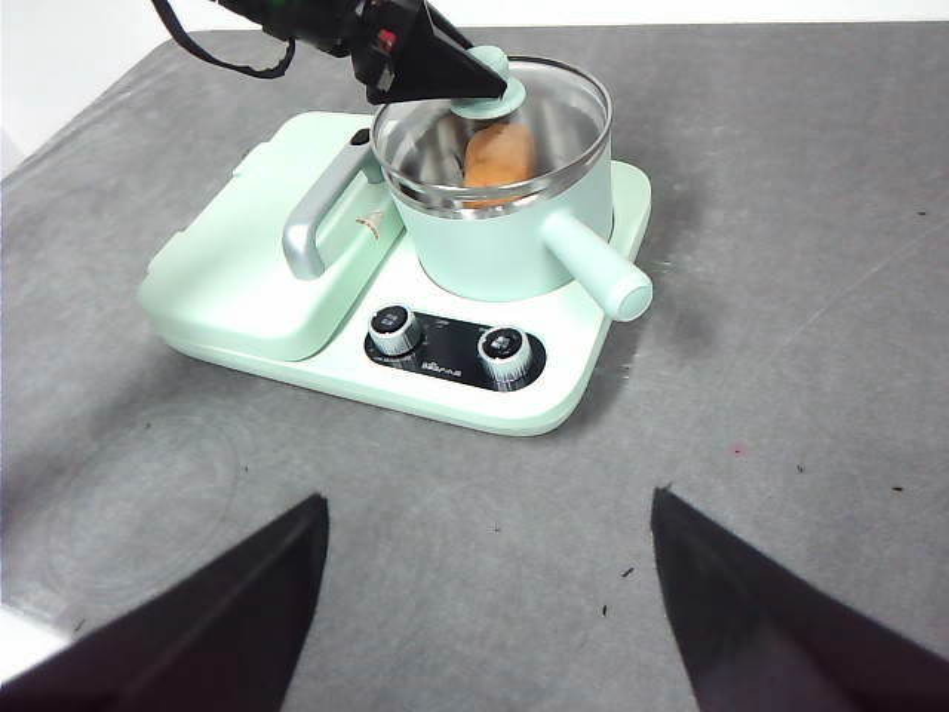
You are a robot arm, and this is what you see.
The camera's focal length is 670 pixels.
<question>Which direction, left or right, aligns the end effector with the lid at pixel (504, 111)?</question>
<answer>Right!</answer>
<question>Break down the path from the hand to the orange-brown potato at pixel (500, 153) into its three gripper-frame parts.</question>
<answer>0.9 centimeters to the right, 3.6 centimeters up and 35.7 centimeters forward to get there.</answer>
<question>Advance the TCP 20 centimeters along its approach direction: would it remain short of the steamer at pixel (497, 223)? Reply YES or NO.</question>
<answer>YES.</answer>
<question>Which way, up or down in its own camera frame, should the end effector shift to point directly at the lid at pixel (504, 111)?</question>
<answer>Go up.</answer>
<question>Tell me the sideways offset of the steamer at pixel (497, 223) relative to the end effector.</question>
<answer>Maybe 0.7 centimeters to the right.</answer>
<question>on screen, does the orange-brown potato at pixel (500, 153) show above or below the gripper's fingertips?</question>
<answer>The orange-brown potato at pixel (500, 153) appears above the gripper's fingertips in the frame.</answer>
